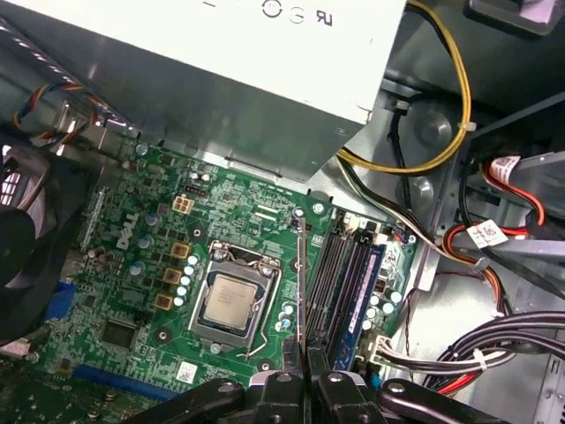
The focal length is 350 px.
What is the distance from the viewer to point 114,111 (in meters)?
0.219

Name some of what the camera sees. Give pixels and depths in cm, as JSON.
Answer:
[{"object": "power supply", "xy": [220, 71], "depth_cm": 11.0}, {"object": "processor socket", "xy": [231, 305], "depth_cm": 24.1}, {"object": "green motherboard", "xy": [142, 264], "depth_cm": 24.3}, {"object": "black fan", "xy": [27, 257], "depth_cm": 16.1}]

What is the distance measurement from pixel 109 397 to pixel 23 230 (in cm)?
12.1

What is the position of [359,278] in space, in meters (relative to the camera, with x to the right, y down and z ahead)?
(0.054, 0.043, 0.242)

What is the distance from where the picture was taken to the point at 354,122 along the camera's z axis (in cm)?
11.3

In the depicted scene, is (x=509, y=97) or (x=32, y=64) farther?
(x=509, y=97)

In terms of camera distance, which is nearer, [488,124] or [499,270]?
[499,270]

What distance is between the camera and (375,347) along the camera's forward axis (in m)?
0.230

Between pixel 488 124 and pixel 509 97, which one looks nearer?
pixel 509 97

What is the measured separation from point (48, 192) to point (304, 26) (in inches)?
5.91

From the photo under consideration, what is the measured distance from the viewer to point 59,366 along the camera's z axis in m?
0.235

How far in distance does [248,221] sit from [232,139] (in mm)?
72

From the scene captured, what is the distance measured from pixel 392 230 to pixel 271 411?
0.613 ft

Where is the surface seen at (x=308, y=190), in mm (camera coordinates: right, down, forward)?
(20, -20, 264)

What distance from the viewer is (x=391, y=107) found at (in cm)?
27.2

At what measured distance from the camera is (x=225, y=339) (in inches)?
9.50

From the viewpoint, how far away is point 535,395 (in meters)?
0.280

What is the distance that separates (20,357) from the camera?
21.5cm
